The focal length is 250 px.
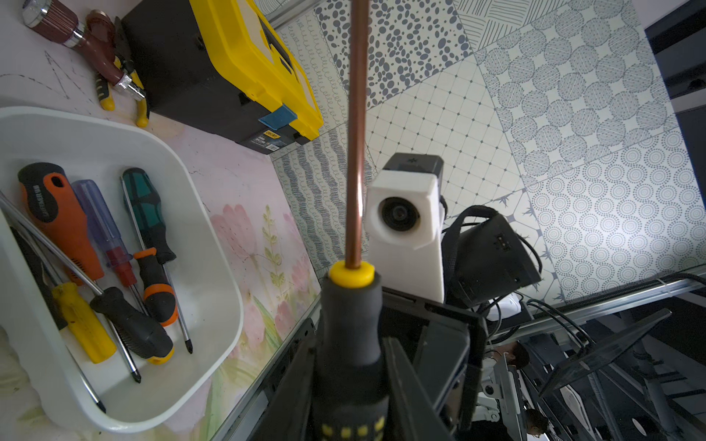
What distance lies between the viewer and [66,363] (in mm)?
154

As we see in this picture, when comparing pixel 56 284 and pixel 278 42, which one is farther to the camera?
pixel 278 42

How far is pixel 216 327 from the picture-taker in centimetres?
30.5

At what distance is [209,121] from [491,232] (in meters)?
0.466

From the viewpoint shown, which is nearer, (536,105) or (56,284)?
(56,284)

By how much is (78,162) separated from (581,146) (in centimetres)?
93.8

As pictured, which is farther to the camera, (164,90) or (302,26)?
(302,26)

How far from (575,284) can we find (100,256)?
0.953 metres

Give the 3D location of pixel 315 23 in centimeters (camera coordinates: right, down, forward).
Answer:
(-9.8, -53.3, 73.6)

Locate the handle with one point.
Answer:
(351, 397)

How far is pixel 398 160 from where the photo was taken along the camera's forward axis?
0.140 metres

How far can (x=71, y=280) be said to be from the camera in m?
0.216

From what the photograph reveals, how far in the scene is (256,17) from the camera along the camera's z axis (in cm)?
40.9

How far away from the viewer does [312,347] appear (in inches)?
3.47

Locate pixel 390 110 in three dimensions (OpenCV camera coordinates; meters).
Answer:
(0.121, -0.281, 0.707)

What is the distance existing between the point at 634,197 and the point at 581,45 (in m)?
0.371

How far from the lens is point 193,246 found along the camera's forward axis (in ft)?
1.021

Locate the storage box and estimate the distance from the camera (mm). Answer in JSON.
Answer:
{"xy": [213, 267], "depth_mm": 312}

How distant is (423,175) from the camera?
125 millimetres
